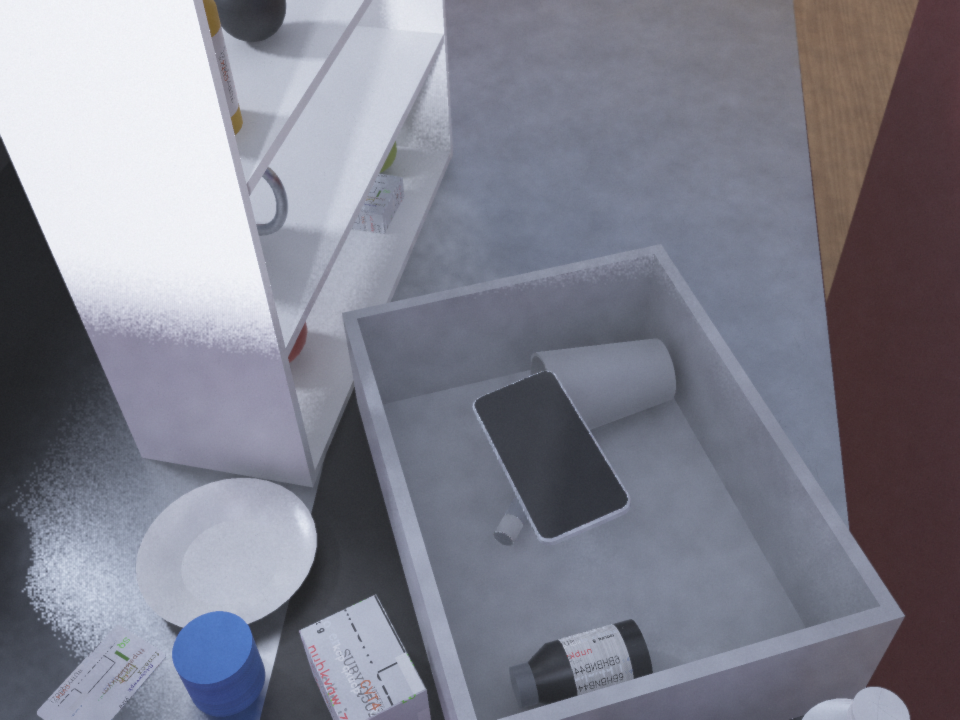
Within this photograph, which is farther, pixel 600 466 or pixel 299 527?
pixel 299 527

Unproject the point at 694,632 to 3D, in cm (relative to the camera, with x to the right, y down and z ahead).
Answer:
(16.8, 21.3, 78.0)

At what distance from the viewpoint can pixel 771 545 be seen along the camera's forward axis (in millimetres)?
808

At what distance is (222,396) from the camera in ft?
2.706

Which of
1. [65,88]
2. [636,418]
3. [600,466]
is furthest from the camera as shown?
[636,418]

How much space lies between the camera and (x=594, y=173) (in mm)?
1205

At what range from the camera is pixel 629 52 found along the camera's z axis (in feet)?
4.590

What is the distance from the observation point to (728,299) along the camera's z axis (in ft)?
3.433

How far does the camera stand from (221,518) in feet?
2.838

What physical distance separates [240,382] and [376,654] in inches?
9.71

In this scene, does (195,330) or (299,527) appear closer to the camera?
(195,330)

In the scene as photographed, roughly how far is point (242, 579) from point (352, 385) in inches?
8.81

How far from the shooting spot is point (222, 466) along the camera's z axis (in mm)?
901

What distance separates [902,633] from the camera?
1349 mm

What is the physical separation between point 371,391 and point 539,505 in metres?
0.164

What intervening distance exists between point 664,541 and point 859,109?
214.3 centimetres

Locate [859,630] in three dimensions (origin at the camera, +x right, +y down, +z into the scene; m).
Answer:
(0.248, 0.176, 0.652)

